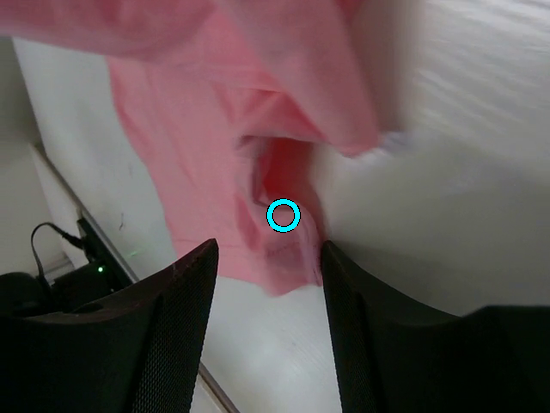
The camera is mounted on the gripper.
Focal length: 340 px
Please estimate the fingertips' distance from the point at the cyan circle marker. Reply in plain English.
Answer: I estimate 1.6 cm.
